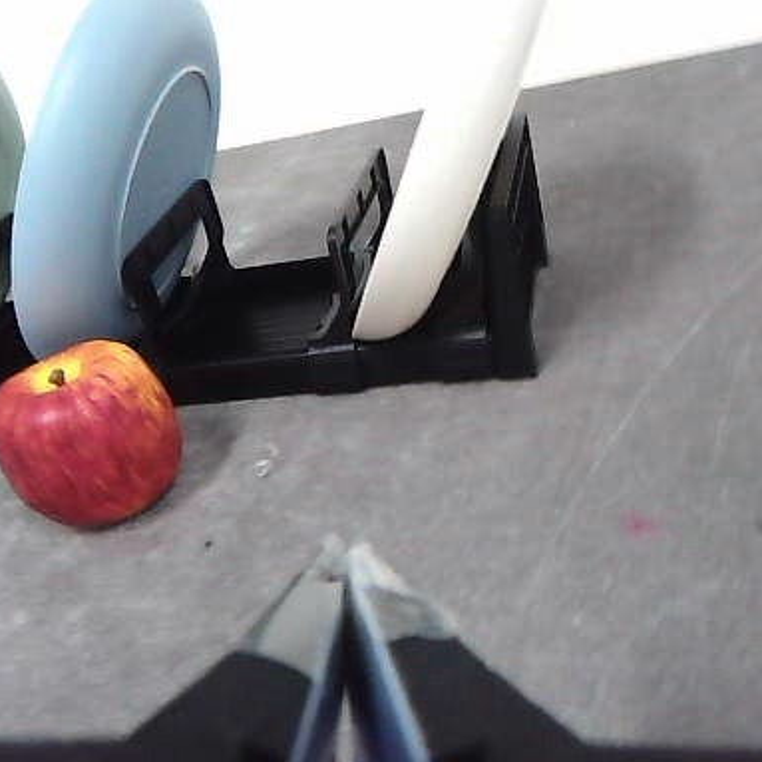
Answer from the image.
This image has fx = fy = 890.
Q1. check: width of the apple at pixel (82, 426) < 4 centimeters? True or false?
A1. false

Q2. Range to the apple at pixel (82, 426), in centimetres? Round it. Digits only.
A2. 34

